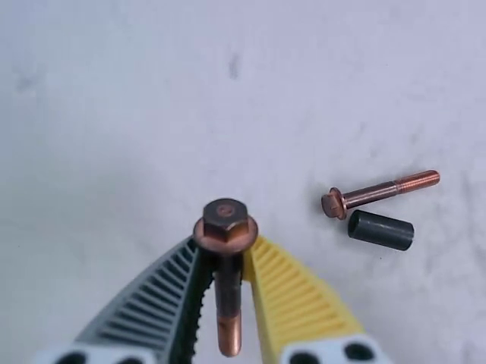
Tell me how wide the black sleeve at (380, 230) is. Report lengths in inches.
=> around 0.7 in
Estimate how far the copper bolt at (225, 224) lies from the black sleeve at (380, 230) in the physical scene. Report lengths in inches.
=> around 5.1 in
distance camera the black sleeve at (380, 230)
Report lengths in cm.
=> around 20.3 cm
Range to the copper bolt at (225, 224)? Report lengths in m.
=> around 0.106 m
